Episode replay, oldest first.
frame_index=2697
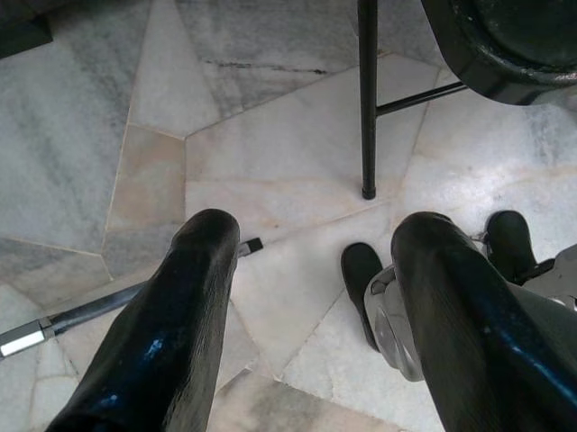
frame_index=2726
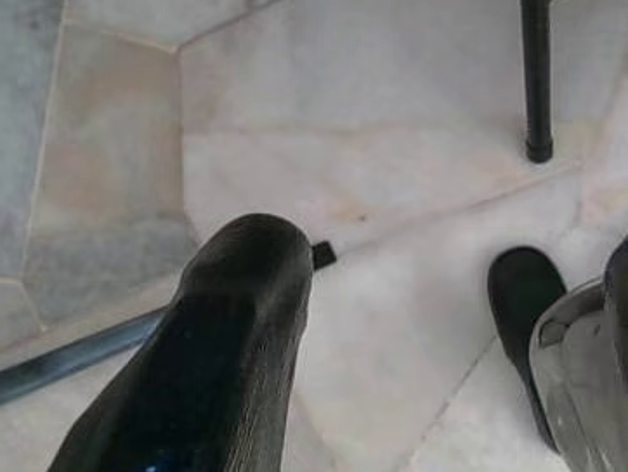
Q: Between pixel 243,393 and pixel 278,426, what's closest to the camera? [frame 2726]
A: pixel 243,393
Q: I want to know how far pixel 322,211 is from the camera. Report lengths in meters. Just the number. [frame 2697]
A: 0.600
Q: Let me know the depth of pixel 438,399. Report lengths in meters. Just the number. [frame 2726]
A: 0.577
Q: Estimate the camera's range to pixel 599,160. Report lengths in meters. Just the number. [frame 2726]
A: 0.563
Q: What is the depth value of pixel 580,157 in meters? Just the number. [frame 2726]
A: 0.565
